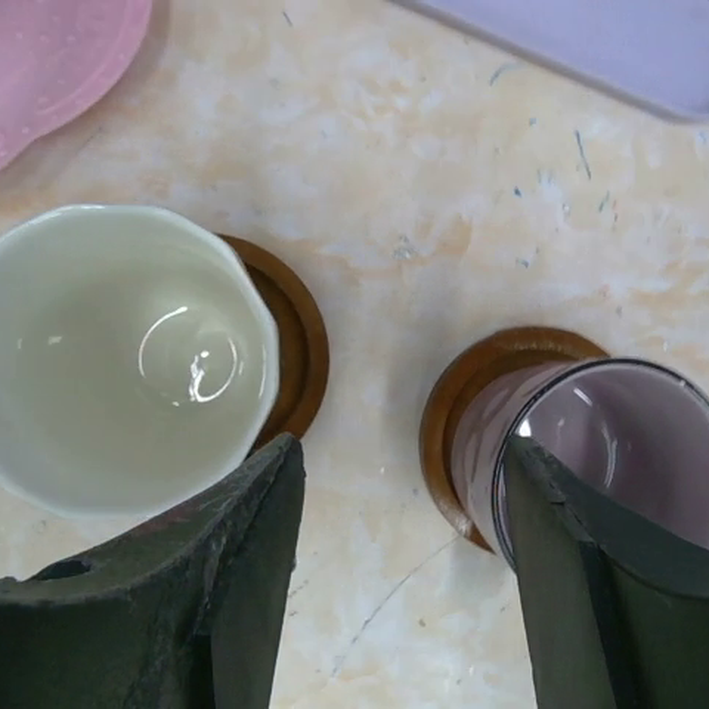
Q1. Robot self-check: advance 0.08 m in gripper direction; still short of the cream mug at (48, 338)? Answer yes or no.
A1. No

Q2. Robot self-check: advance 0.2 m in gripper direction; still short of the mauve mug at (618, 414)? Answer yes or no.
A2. No

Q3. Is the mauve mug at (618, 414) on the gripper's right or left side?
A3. right

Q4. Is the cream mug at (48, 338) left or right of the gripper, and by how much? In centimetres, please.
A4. left by 10.4

